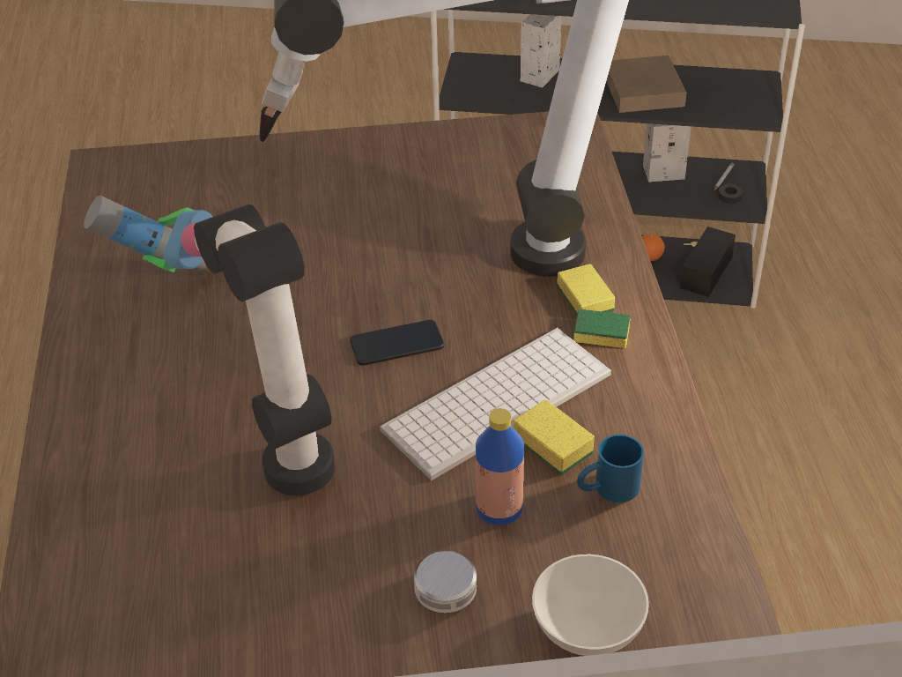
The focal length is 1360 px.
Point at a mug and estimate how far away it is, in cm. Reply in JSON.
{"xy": [616, 469], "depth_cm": 192.5}
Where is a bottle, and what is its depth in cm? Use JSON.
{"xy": [129, 228], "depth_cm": 225.0}
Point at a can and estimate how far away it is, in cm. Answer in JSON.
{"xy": [445, 582], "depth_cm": 182.9}
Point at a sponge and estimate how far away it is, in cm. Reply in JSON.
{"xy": [602, 328], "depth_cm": 221.0}
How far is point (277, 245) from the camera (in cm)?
176.7
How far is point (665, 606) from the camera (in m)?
1.83
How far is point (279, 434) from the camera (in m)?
1.90
